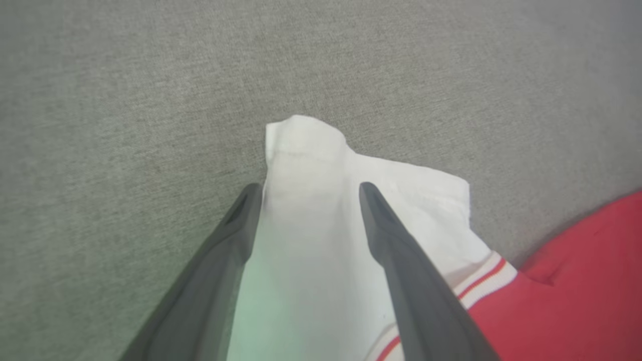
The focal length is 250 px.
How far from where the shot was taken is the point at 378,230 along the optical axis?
0.080 m

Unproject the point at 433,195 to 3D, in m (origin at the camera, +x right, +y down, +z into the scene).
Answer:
(0.070, 0.015, 0.152)

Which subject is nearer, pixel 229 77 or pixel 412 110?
pixel 229 77

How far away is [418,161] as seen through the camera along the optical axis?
0.509 feet

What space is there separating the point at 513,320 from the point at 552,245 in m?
0.065

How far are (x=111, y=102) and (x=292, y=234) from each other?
0.380ft

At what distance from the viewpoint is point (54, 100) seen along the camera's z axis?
4.61 inches

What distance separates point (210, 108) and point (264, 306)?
0.105 m

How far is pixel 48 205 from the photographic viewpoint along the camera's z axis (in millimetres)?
106

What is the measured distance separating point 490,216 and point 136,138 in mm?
215

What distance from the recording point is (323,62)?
157 mm

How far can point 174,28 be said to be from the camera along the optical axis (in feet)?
0.466

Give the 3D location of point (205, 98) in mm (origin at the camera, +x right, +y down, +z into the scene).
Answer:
(-63, -41, 135)

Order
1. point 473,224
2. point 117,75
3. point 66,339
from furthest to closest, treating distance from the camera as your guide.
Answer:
point 473,224 → point 117,75 → point 66,339

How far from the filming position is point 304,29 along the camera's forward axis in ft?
0.529

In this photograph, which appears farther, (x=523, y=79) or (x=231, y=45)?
(x=523, y=79)

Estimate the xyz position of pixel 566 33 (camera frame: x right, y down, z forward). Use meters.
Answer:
(0.254, -0.143, 0.238)

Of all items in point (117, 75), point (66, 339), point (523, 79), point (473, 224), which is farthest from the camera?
point (523, 79)

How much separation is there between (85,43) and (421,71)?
20.6 centimetres

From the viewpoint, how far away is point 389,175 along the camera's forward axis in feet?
0.490

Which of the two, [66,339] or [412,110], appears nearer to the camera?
[66,339]

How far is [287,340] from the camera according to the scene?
0.110m

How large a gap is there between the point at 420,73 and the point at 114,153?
190 mm
